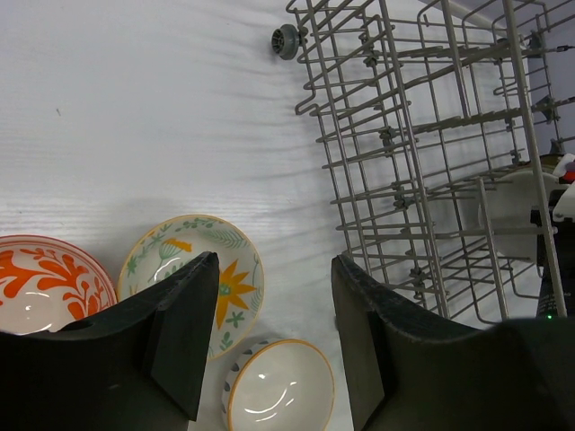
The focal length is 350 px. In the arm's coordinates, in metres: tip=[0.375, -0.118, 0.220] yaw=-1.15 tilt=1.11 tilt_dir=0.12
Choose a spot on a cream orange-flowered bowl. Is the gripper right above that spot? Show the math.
Cream orange-flowered bowl: at (55, 285)
Where the gripper would land: (171, 266)
Error right in the picture ~ -0.090 m
Error up in the picture ~ -0.015 m
Picture right, in the arm's axes = (cos(yaw), sin(yaw)) = (cos(-1.15), sin(-1.15)) = (0.408, -0.913)
Picture up, in the arm's axes = (-sin(yaw), cos(yaw)) = (0.913, 0.408)
Move = error right * picture right + error up * picture up = -0.090 * (0.408, -0.913) + (-0.015) * (0.913, 0.408) = (-0.050, 0.076) m
Goal = tip + move = (0.375, -0.118) + (-0.050, 0.076) = (0.325, -0.042) m
Distance to move = sqrt((-0.050)**2 + 0.076**2) = 0.091 m
Lined up (within 0.02 m)? 0.091 >= 0.02, so no
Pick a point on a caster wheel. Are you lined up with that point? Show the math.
Caster wheel: at (286, 36)
Where the gripper would land: (171, 266)
Error right in the picture ~ 0.099 m
Error up in the picture ~ 0.241 m
Picture right, in the arm's axes = (cos(yaw), sin(yaw)) = (cos(-1.15), sin(-1.15)) = (0.408, -0.913)
Picture up, in the arm's axes = (-sin(yaw), cos(yaw)) = (0.913, 0.408)
Move = error right * picture right + error up * picture up = 0.099 * (0.408, -0.913) + 0.241 * (0.913, 0.408) = (0.260, 0.008) m
Goal = tip + move = (0.375, -0.118) + (0.260, 0.008) = (0.635, -0.110) m
Distance to move = sqrt(0.260**2 + 0.008**2) = 0.260 m
Lined up (within 0.02 m)? 0.260 >= 0.02, so no
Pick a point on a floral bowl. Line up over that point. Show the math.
Floral bowl: at (278, 386)
Where the gripper would land: (171, 266)
Error right in the picture ~ 0.110 m
Error up in the picture ~ -0.122 m
Picture right, in the arm's axes = (cos(yaw), sin(yaw)) = (cos(-1.15), sin(-1.15)) = (0.408, -0.913)
Picture up, in the arm's axes = (-sin(yaw), cos(yaw)) = (0.913, 0.408)
Move = error right * picture right + error up * picture up = 0.110 * (0.408, -0.913) + (-0.122) * (0.913, 0.408) = (-0.067, -0.150) m
Goal = tip + move = (0.375, -0.118) + (-0.067, -0.150) = (0.308, -0.268) m
Distance to move = sqrt((-0.067)**2 + (-0.150)**2) = 0.164 m
Already lined up (within 0.02 m)? 0.164 >= 0.02, so no
